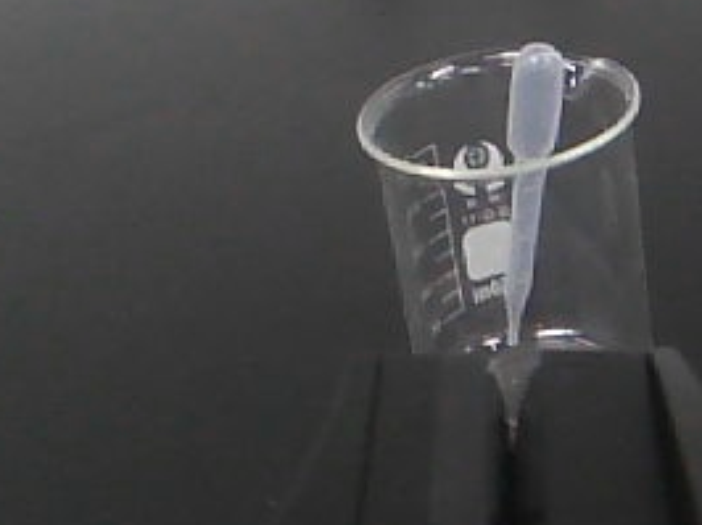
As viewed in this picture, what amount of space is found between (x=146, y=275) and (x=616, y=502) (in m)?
0.420

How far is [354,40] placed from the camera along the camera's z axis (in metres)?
0.672

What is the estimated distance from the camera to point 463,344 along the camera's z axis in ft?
1.132

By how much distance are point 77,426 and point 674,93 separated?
0.284m

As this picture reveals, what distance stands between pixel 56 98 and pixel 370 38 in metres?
0.159

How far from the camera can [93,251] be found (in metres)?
0.526

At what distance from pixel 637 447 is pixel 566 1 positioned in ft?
1.968

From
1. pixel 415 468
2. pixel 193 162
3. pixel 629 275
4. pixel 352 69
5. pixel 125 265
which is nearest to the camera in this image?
pixel 415 468

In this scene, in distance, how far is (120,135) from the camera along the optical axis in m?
0.617

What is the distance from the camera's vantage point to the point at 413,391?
0.353ft

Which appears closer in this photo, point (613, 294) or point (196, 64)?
point (613, 294)

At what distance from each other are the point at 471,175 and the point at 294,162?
255 millimetres

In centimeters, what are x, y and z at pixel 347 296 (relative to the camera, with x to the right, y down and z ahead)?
(-0.1, 1.2, 45.9)

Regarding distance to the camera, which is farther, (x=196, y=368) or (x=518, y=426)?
(x=196, y=368)

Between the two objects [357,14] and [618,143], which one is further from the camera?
[357,14]

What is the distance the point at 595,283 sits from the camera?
1.107ft

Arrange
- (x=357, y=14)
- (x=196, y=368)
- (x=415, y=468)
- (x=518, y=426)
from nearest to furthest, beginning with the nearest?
(x=415, y=468), (x=518, y=426), (x=196, y=368), (x=357, y=14)

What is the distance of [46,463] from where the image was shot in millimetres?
414

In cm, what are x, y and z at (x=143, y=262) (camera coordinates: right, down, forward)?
(-7.7, -0.1, 51.0)

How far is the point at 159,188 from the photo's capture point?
56.4 centimetres

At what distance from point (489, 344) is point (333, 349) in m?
0.103

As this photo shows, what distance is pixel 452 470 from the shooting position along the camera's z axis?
0.317ft

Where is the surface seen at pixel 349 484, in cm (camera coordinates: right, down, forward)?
(0.0, 1.6, 9.8)
